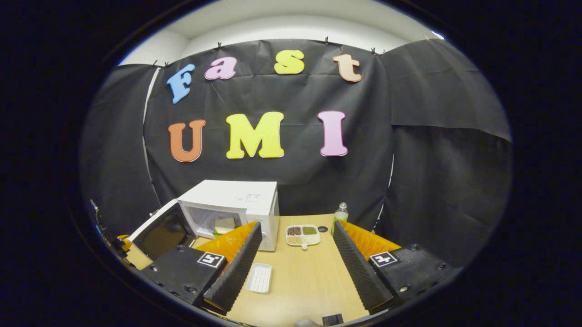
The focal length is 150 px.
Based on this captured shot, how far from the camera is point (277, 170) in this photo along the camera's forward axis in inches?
35.04

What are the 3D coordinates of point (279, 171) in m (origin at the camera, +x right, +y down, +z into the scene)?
(-0.077, 0.033, 0.892)

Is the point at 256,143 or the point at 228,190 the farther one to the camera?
the point at 256,143

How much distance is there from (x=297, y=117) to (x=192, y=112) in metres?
0.720

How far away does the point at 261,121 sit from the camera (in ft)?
2.728

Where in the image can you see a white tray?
[260,278]

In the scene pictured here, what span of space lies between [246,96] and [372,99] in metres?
0.821

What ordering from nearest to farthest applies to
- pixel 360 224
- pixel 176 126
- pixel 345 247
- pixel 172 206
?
pixel 345 247, pixel 172 206, pixel 176 126, pixel 360 224

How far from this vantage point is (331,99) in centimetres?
80.1

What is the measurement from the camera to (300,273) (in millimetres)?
400

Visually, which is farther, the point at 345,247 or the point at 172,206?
the point at 172,206

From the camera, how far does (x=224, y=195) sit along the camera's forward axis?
0.569m

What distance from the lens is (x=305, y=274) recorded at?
0.392 metres

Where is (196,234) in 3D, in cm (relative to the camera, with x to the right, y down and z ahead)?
(-47.7, 38.1, 52.7)

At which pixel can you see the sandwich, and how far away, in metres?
(223, 225), 0.584 metres

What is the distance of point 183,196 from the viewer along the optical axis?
1.700 feet

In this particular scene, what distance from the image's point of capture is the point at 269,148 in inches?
34.15

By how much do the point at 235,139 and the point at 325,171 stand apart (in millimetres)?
604

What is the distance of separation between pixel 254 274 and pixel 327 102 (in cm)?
106.6
